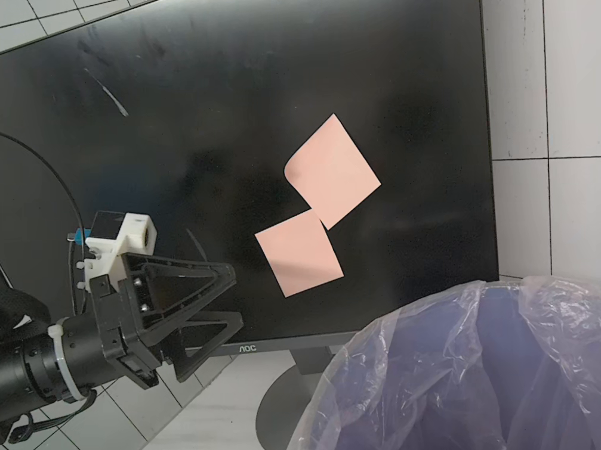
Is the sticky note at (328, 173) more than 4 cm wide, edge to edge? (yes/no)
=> yes
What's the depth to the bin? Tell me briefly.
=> Estimated at 35.6 cm.
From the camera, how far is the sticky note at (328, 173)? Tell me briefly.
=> Roughly 40.1 cm.
